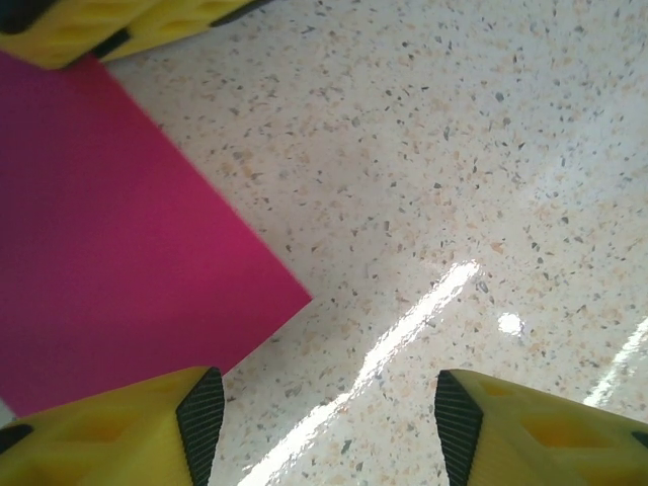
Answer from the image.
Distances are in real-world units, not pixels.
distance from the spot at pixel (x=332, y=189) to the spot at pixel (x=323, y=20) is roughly 6 centimeters
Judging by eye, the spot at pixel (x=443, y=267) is 15 centimeters from the camera.
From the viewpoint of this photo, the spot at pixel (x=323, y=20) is 15 centimeters away.
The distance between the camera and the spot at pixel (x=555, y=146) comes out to 16 centimeters.
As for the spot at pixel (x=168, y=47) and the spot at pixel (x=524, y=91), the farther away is the spot at pixel (x=524, y=91).
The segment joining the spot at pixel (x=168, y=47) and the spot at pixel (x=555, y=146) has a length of 16 centimeters.
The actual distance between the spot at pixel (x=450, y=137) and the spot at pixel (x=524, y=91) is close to 4 centimeters.
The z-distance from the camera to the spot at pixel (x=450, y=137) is 16 centimeters.
